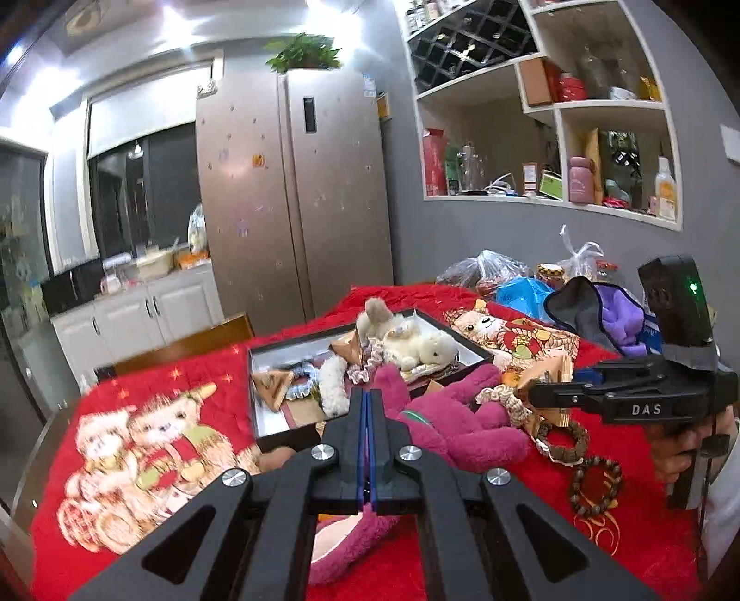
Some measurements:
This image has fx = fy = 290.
Query: From this vantage point, how far off is the spot at pixel 227,194 (cm)? Digits only.
Result: 104.6
Query: Find the distance between the spot at pixel 396,131 and the camera. I need it in cm. Digits only.
Result: 119.9
Query: I want to know how far the spot at pixel 274,357 is from the camera. I need it in cm. Digits only.
Result: 45.0
Query: How much distance lies between the spot at pixel 227,194 and the spot at pixel 274,357, point to point (cm)? Digits only.
Result: 95.7
Query: Depth check: is the spot at pixel 262,167 in front of the spot at pixel 519,126 from the camera's point of view?
Result: No
Query: quick q: the spot at pixel 458,242 under 270 cm from the cam?
Result: Yes
Query: Estimate the distance from the camera to the spot at pixel 408,325. I need it in cm. Digits only.
Result: 39.3
Query: If you stretched a string from the spot at pixel 458,242 straight to the spot at pixel 408,325, how long would it be (cm)? Digits only.
Result: 84.2
